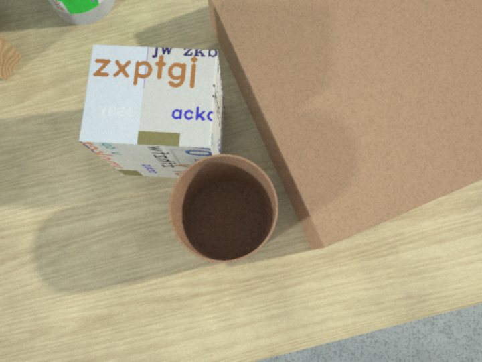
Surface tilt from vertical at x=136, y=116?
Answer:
90°
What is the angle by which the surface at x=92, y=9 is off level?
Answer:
89°
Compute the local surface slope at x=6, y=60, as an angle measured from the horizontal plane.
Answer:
90°
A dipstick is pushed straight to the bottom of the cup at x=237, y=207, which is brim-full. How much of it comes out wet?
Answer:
0.07 metres
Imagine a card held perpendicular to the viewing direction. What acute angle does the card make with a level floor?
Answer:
12°
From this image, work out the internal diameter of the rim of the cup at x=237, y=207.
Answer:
0.06 metres
